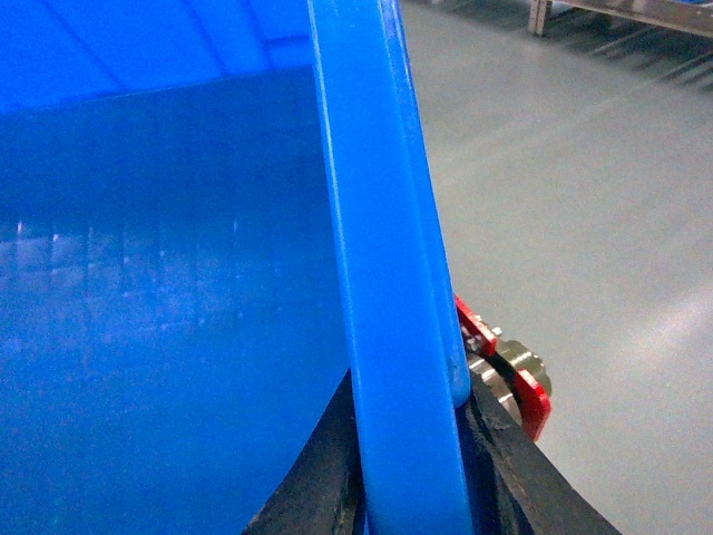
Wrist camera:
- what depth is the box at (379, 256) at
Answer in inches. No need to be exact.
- about 3 in
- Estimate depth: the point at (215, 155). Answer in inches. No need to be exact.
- about 10 in
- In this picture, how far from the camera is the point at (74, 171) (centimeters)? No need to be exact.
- about 27 cm
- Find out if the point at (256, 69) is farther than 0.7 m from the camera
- no
